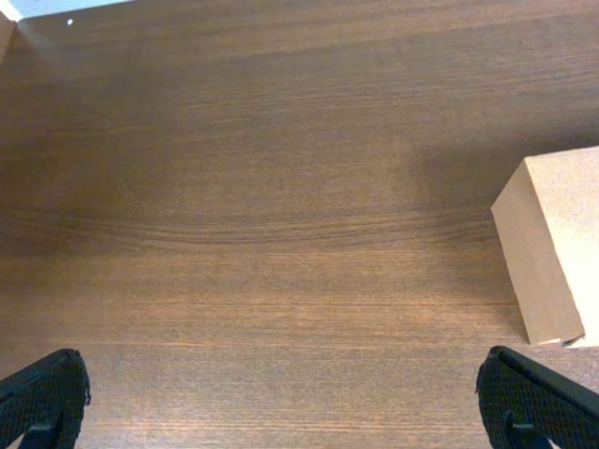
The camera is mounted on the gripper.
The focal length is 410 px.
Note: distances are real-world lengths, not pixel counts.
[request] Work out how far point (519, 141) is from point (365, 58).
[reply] Roughly 0.205 meters.
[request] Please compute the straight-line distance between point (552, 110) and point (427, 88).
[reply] Roughly 0.132 meters.
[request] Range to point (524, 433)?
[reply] Roughly 0.083 meters.
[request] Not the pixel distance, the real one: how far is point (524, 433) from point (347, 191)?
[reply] Roughly 0.363 meters.
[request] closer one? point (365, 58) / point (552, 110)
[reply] Point (552, 110).
